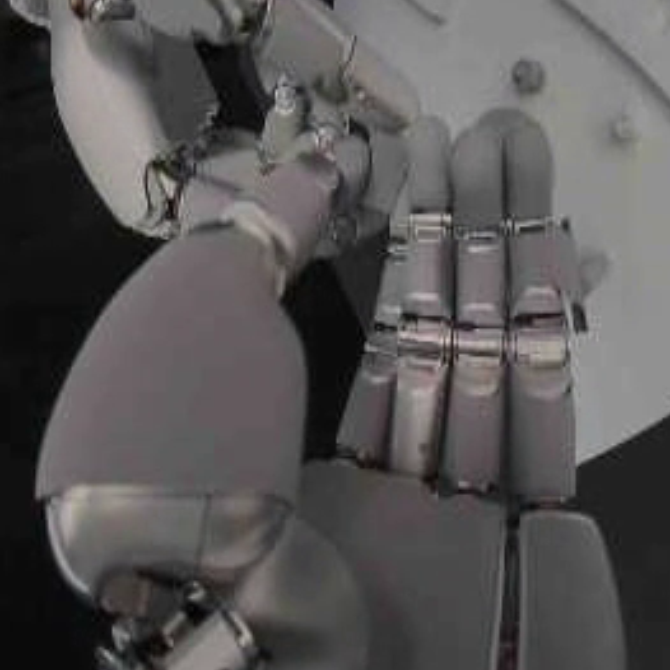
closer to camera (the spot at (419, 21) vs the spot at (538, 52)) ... spot at (538, 52)
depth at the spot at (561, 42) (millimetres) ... 128
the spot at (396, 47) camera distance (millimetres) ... 233
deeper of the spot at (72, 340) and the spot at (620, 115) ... spot at (72, 340)
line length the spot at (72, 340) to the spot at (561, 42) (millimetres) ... 883
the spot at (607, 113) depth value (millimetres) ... 122
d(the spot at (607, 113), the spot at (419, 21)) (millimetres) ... 147
